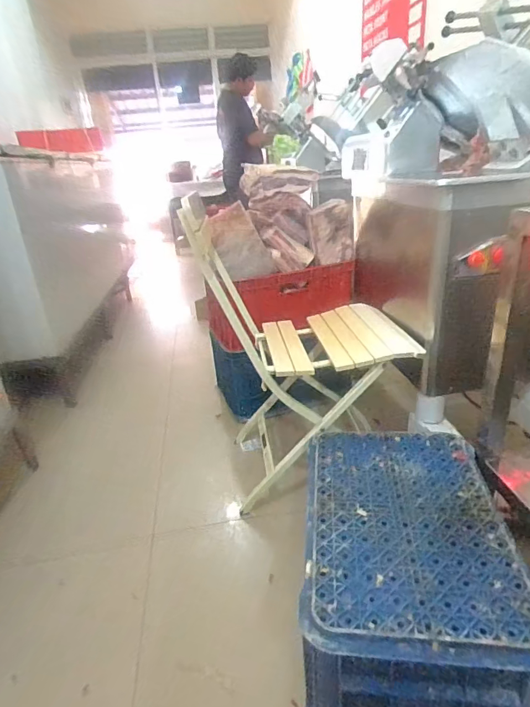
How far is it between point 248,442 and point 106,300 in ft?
5.003

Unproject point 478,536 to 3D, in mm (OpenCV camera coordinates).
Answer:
(358, 308, 701)

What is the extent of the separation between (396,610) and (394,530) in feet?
0.473

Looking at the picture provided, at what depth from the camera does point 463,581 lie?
0.633 meters

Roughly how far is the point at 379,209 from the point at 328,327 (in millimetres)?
509

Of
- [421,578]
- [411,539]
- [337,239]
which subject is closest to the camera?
[421,578]

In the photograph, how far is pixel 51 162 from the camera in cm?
198.0

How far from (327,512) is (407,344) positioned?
496 millimetres

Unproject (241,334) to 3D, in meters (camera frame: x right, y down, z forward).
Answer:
(-0.055, -0.045, 0.981)

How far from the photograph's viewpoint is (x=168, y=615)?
2.988 ft

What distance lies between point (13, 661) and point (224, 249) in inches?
44.71

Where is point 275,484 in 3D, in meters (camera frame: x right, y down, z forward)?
(0.032, 0.386, 1.230)

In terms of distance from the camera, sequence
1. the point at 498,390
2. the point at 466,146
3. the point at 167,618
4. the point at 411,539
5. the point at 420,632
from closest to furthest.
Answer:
the point at 420,632 < the point at 411,539 < the point at 498,390 < the point at 167,618 < the point at 466,146

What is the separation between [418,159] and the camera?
1212 millimetres

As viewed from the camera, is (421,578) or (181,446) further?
(181,446)

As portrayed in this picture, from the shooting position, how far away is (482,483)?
810mm

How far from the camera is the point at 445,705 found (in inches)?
23.81

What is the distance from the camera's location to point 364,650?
575mm

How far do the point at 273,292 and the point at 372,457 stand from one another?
2.293 feet

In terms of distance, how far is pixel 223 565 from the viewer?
1037 millimetres

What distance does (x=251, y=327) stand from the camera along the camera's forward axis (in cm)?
129.6

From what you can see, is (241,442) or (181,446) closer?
(241,442)

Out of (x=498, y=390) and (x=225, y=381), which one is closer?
(x=498, y=390)
